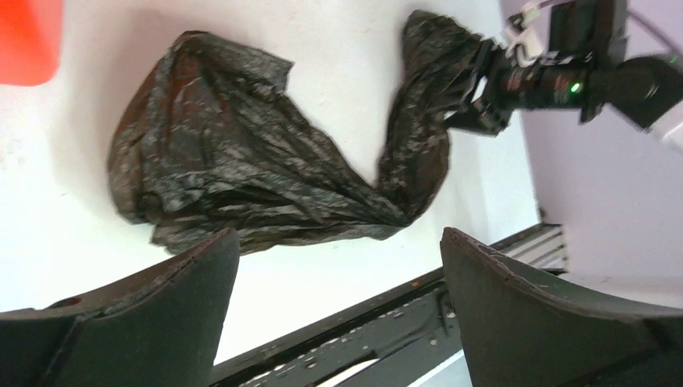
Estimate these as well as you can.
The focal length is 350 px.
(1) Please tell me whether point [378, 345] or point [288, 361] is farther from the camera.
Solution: point [378, 345]
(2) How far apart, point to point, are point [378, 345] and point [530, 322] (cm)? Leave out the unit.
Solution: 46.6
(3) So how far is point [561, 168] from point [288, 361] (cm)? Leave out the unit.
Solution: 69.5
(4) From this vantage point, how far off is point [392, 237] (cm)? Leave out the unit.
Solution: 53.5
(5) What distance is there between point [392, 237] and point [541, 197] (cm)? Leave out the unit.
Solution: 48.2
